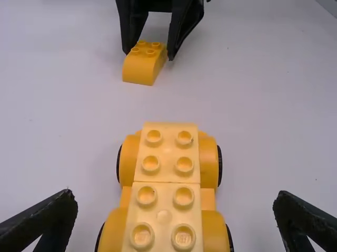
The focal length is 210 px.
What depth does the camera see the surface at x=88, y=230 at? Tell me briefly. About 0.119 meters.
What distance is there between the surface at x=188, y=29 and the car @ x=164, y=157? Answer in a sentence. It's about 0.171 meters.
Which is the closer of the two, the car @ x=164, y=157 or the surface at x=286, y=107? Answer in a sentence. That's the car @ x=164, y=157.
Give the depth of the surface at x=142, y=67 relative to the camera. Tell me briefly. 0.197 meters, roughly.
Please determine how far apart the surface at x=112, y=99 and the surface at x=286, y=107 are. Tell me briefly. Close to 0.159 meters.
